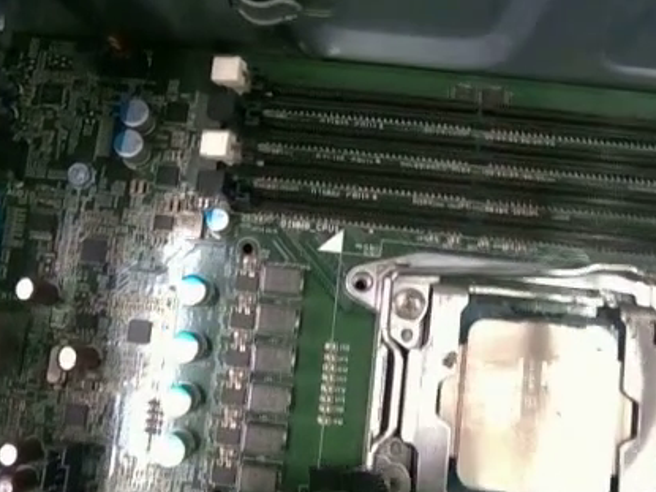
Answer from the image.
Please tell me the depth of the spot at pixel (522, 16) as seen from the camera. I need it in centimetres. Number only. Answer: 15.7
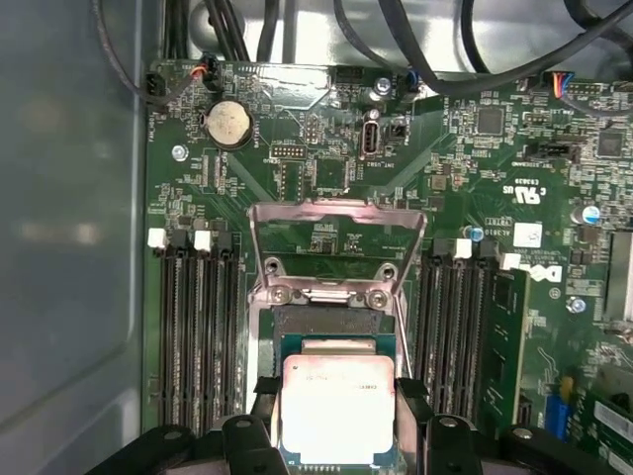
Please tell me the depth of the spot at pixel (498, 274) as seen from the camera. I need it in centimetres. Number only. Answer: 17.9
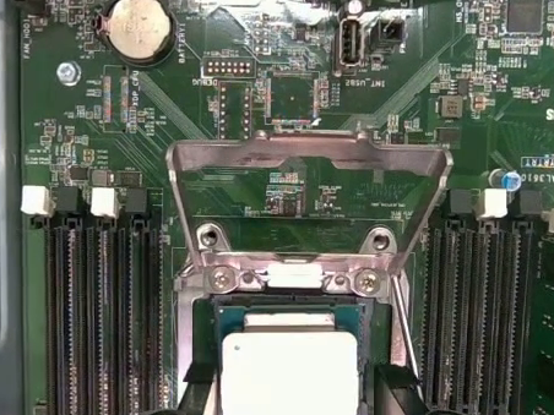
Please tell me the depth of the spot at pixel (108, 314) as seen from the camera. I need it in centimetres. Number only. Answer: 16.1
